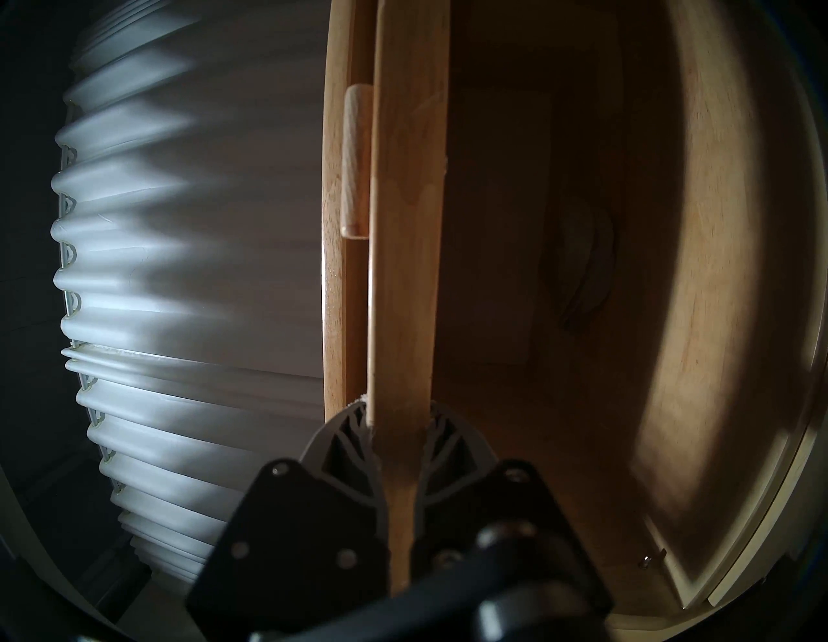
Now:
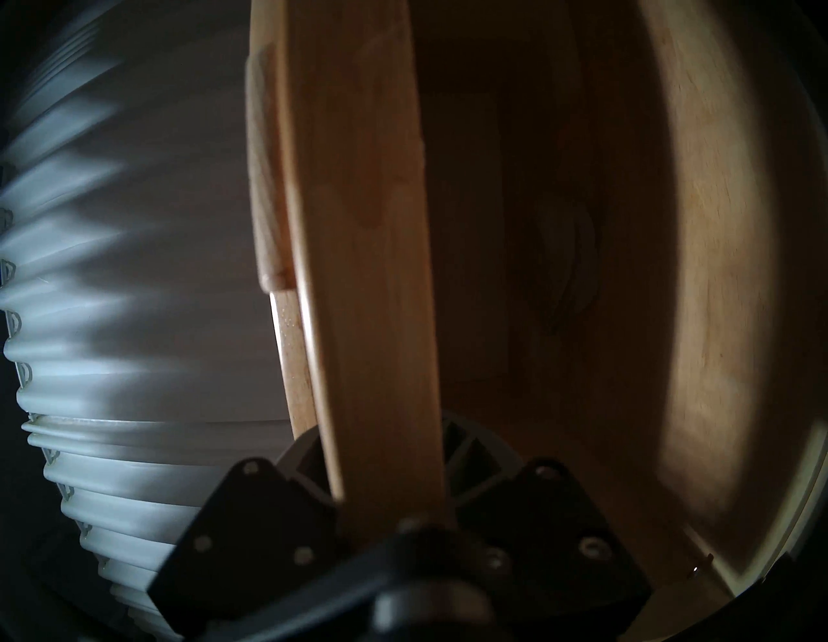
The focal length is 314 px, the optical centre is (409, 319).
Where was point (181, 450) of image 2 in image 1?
[217, 390]
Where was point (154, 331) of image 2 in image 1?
[207, 278]
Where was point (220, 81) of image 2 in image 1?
[292, 49]
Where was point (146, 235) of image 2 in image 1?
[210, 189]
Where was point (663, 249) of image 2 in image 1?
[665, 260]
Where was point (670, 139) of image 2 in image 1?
[684, 161]
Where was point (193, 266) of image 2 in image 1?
[250, 224]
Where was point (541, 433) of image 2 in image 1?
[538, 415]
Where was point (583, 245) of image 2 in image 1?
[600, 248]
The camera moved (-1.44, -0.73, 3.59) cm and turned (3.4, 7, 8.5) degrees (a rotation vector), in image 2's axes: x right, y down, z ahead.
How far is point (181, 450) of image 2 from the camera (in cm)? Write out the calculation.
In image 1: (217, 390)
Lens distortion: too large to triangulate
Depth ~ 98.5 cm
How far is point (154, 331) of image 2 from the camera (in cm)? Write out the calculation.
In image 1: (207, 278)
Lens distortion: too large to triangulate
Depth ~ 93.8 cm
